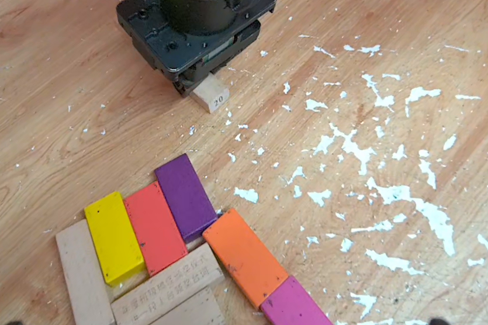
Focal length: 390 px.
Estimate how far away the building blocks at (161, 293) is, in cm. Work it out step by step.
Physical size ~ 7.7 cm
Opposite edges: (116, 322), (216, 259)
Size in the image = sqrt((216 - 116)**2 + (322 - 259)**2) = 118 px
Distance from the camera = focal length * physical size / size in the image = 390 * 7.7 / 118 = 25.4 cm
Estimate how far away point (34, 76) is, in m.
0.397
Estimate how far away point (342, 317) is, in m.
0.259
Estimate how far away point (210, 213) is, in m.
0.291
